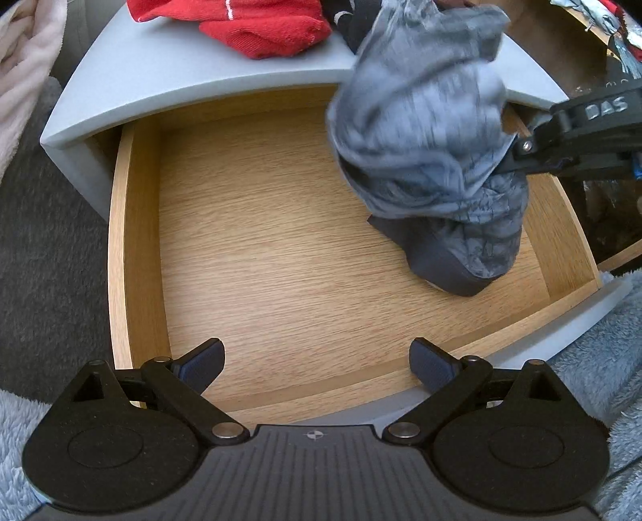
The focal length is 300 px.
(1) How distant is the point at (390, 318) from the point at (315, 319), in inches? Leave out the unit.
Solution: 2.2
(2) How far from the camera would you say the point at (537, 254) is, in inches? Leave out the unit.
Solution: 9.5
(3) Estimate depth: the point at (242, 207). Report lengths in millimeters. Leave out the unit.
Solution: 231
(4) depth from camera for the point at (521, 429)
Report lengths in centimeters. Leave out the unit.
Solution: 4.9
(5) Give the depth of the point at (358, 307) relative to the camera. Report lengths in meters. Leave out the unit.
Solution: 0.215
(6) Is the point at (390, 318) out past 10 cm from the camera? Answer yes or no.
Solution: Yes
